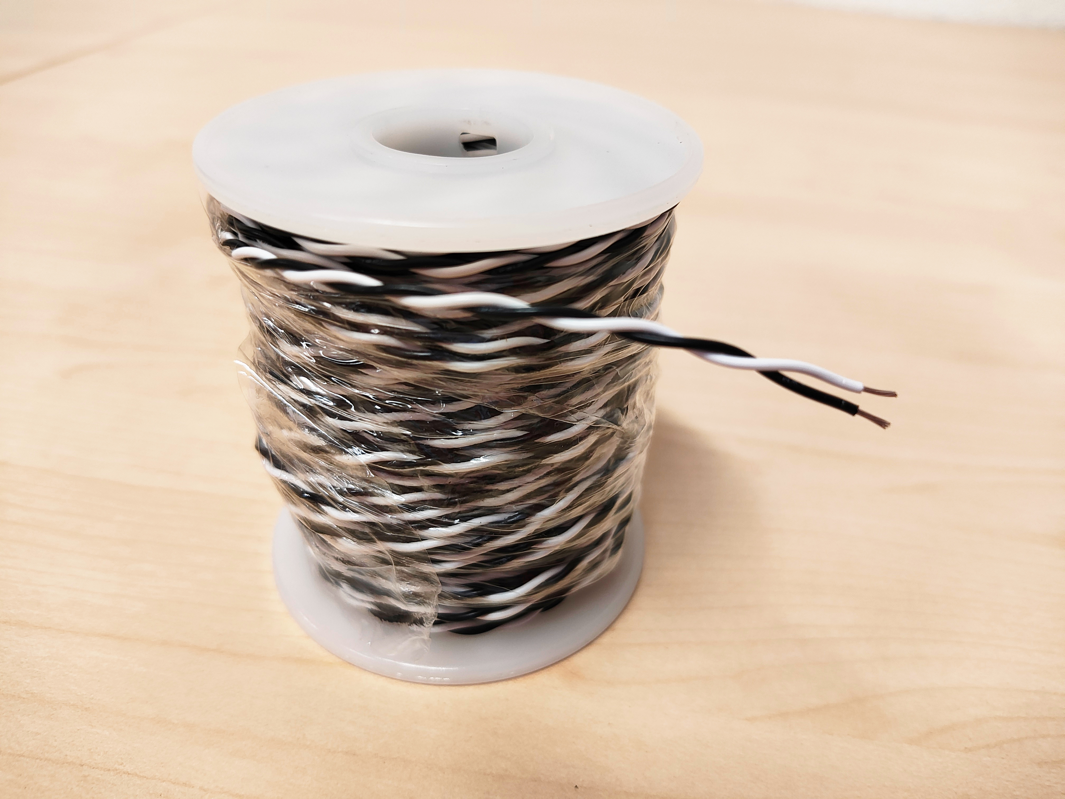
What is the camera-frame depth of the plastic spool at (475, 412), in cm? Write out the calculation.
Edge pixels: (445, 69), (445, 683)
Actual span across the line of sight ≈ 10.5 cm
Span in pixels = 683 - 69 = 614 px
Focal length ≈ 770 px
Distance = focal length * actual span / span in pixels = 770 * 10.5 / 614 = 13.2 cm
